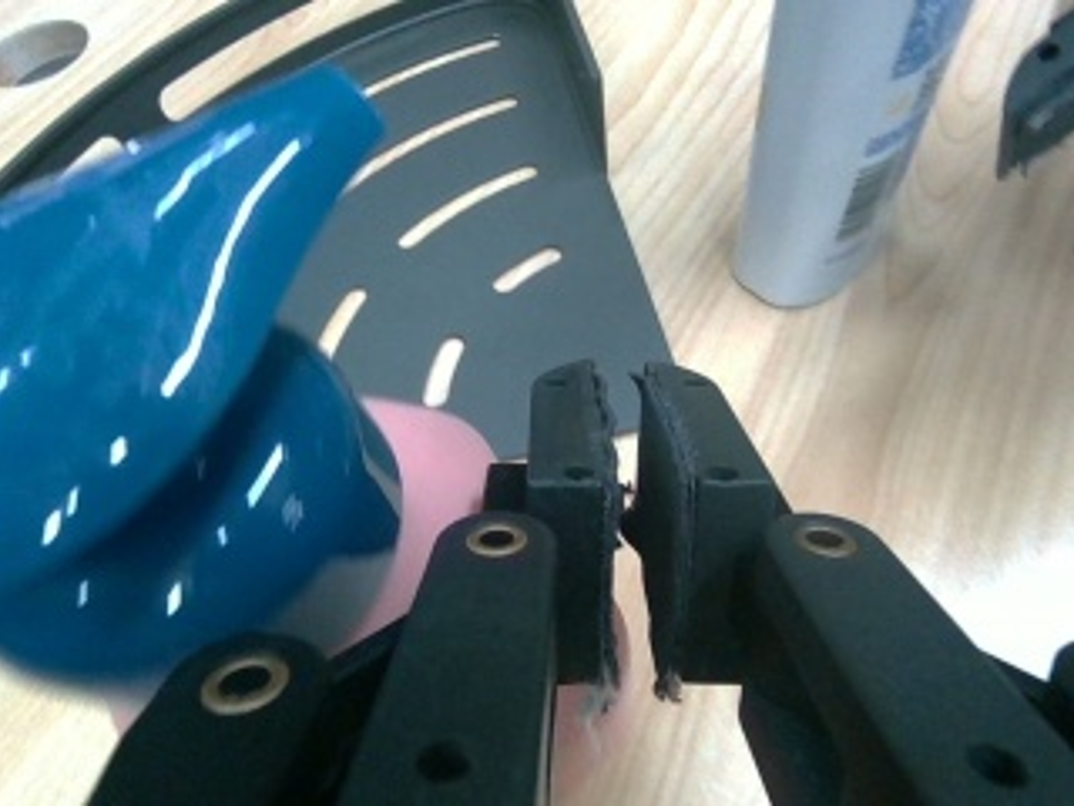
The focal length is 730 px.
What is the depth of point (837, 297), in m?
0.222
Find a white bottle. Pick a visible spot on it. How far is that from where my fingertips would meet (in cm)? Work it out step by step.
Where the fingertips would meet: at (613, 451), depth ≈ 11.4 cm
White bottle: at (860, 52), depth ≈ 14.8 cm
Forward = object depth − fingertip depth = 14.8 − 11.4 = 3.4 cm
Right of the fingertips ≈ 5.4 cm
Down from the fingertips ≈ -7.9 cm
Distance = √(forward² + right² + down²) = √(3.4² + 5.4² + (-7.9)²) = 10.2 cm
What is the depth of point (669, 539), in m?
0.083
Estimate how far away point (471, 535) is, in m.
0.075
